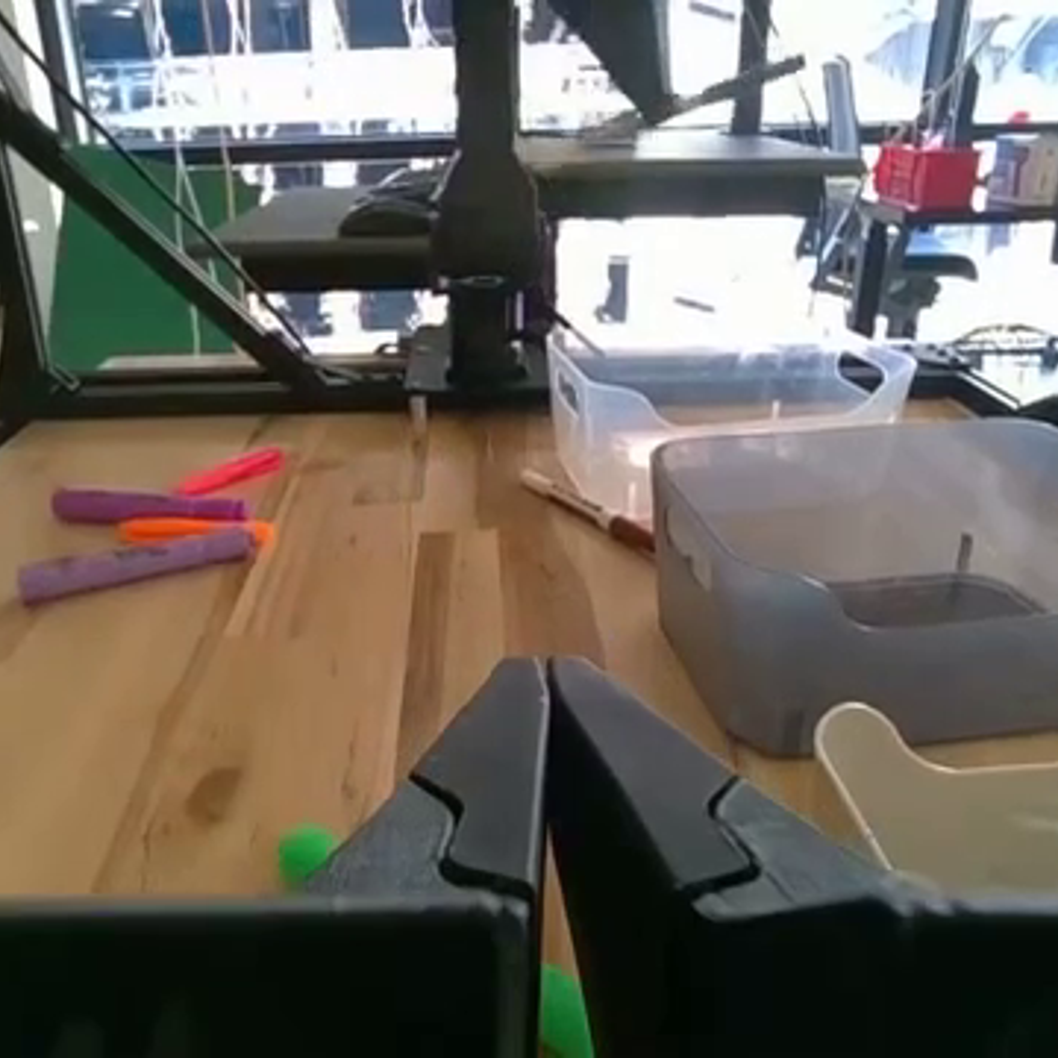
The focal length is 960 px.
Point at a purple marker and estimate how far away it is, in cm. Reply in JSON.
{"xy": [95, 571], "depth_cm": 48.8}
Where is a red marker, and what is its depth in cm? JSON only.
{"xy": [263, 459], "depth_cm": 63.9}
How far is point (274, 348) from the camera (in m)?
0.733
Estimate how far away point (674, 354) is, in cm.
68.1
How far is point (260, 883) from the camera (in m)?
0.308
